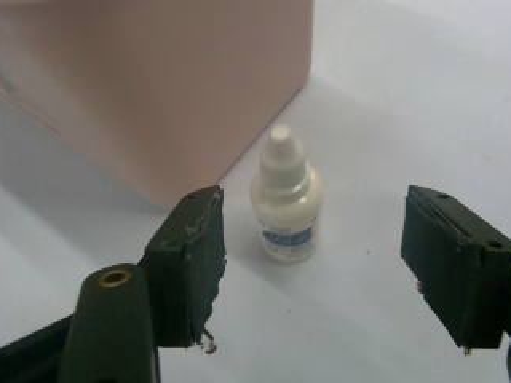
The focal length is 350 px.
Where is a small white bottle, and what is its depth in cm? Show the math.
Position in the image: (288, 187)
Endpoints: (251, 189), (322, 198)
Apparent size = √((322 - 251)² + (198 - 189)²) = 72 px
Real size ≈ 2.9 cm
Distance from the camera = focal length · real size / apparent size = 350 · 2.9 / 72 = 14.1 cm
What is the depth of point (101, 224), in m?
0.20
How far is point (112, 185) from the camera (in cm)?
21.1
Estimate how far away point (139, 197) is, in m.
0.21
